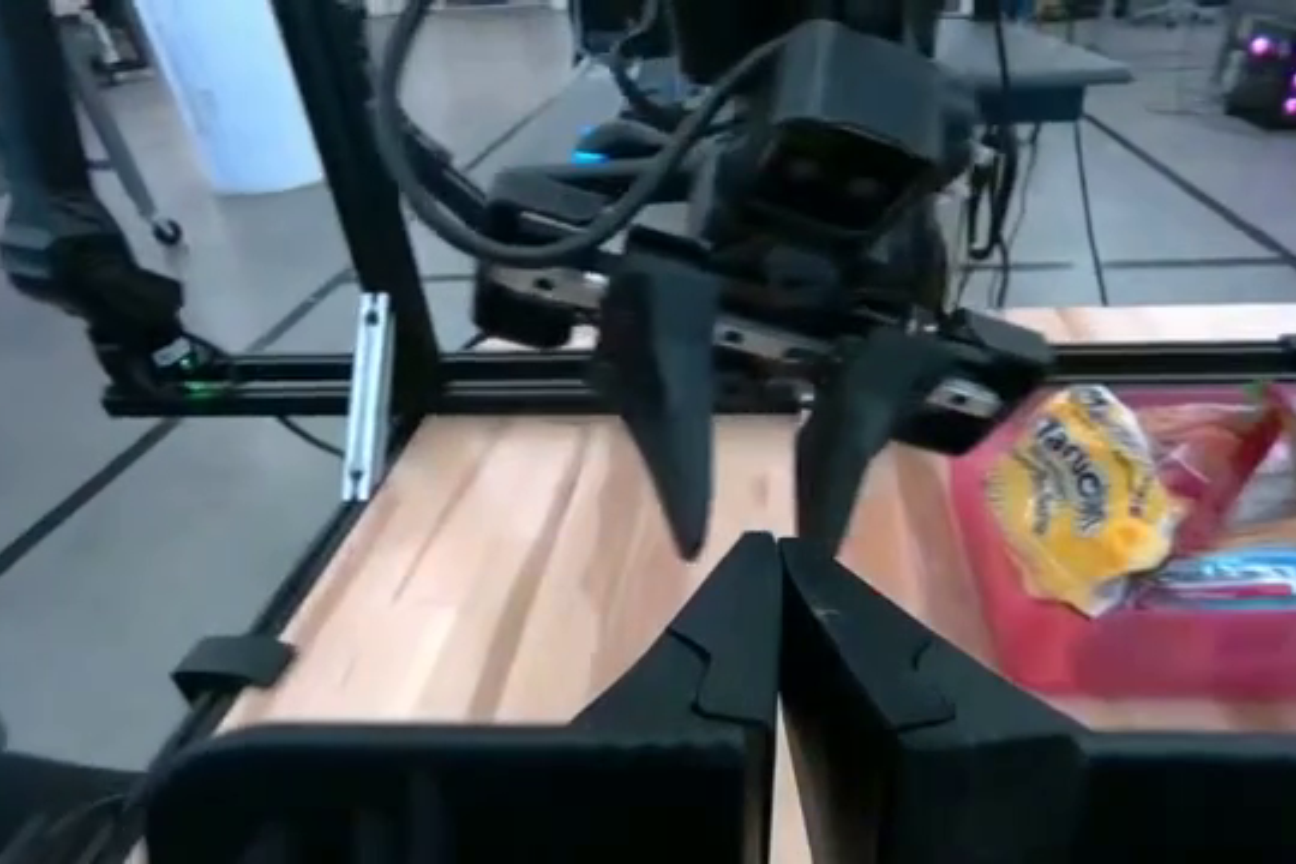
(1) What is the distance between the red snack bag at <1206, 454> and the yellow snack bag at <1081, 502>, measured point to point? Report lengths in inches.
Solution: About 4.3 in.
